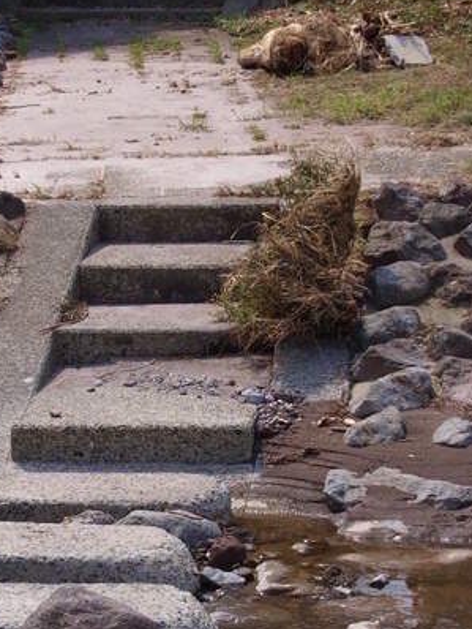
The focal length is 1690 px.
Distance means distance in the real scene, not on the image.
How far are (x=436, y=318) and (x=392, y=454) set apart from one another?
906mm

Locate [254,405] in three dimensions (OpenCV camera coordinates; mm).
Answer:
(63, 305, 5668)

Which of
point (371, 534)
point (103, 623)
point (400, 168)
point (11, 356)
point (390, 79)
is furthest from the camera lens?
point (390, 79)

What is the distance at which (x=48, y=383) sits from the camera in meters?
5.97

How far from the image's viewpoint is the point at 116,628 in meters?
3.76

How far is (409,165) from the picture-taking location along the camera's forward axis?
23.8ft

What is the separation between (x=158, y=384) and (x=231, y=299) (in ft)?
1.55

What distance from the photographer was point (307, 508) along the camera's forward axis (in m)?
5.13

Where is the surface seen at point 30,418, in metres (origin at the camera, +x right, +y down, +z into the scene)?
(-0.68, 0.34, 5.52)

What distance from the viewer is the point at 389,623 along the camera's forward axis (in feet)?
14.2

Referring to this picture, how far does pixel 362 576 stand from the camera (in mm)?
4634

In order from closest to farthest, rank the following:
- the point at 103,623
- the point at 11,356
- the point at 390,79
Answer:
the point at 103,623
the point at 11,356
the point at 390,79

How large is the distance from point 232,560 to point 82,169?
323 cm

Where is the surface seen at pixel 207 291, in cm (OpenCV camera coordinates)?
(-11, -9, 647)

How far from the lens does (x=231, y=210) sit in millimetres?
6737

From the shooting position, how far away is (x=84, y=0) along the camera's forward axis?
1255 centimetres

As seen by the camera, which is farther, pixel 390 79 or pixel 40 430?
pixel 390 79

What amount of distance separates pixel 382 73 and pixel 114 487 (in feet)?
16.5

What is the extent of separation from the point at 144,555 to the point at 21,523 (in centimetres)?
45

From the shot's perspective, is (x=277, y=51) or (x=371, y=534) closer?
(x=371, y=534)

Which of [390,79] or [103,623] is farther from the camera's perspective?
[390,79]

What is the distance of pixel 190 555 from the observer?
446 centimetres

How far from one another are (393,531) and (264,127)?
149 inches
